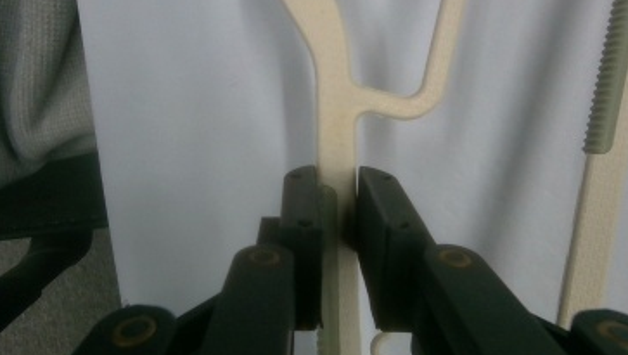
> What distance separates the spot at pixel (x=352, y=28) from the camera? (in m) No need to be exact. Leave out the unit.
0.14
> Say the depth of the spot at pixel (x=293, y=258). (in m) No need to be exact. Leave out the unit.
0.07
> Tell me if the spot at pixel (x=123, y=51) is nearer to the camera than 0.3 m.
yes
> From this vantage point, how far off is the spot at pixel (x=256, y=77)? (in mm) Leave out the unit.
141
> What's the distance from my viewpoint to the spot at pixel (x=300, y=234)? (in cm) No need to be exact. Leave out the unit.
7
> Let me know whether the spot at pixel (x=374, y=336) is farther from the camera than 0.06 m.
yes
